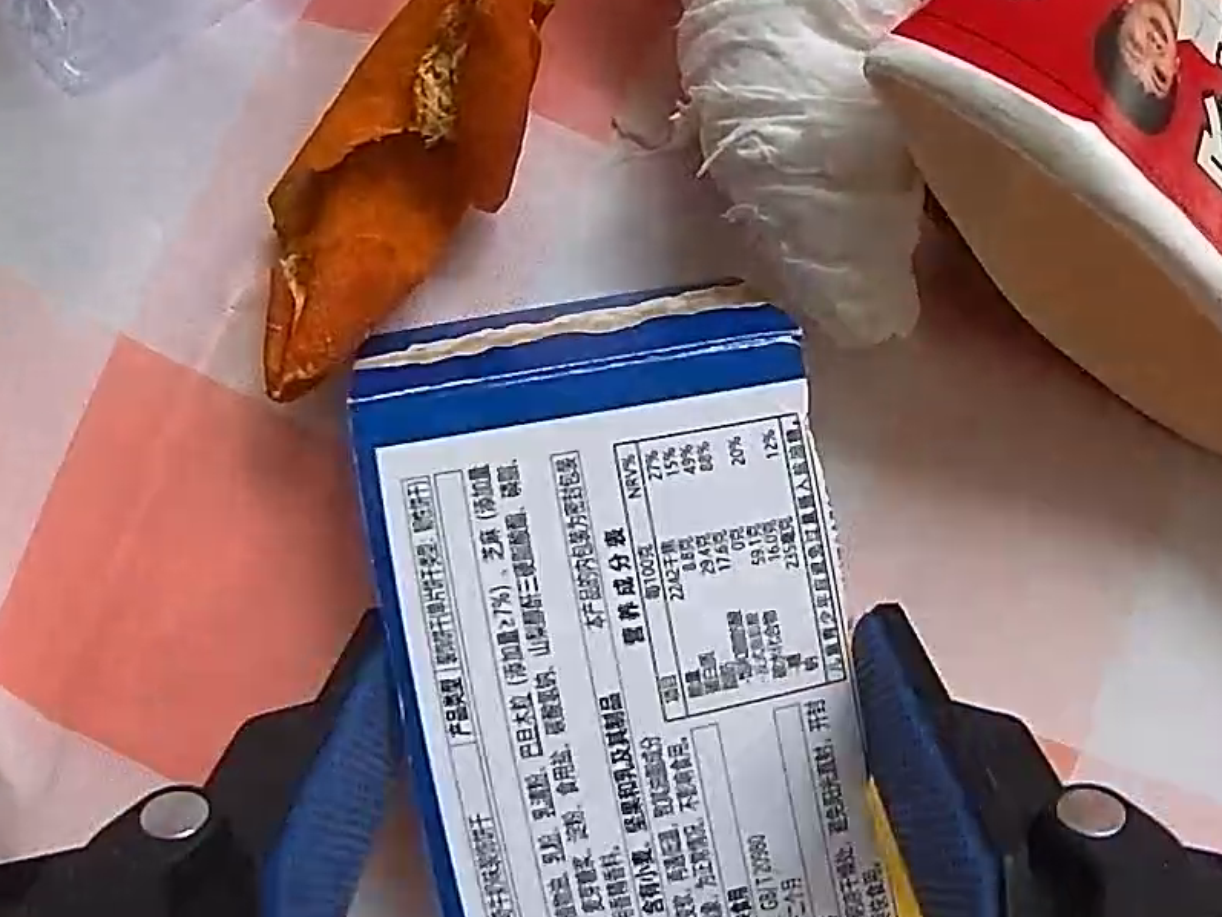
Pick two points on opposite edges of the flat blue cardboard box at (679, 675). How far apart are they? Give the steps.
Actual size ≈ 5.5 cm
Opposite edges: (401, 725), (847, 646)
Apparent size = √((847 − 401)² + (725 − 646)²) = 453 px
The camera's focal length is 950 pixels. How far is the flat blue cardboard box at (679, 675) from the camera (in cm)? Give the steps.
Distance from the camera = focal length × actual size / apparent size = 950 × 5.5 / 453 = 11.5 cm
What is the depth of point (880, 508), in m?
0.14
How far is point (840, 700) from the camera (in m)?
0.11
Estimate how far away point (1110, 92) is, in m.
0.10
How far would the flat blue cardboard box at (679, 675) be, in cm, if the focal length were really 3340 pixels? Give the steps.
Distance from the camera = focal length × actual size / apparent size = 3340 × 5.5 / 453 = 40.6 cm
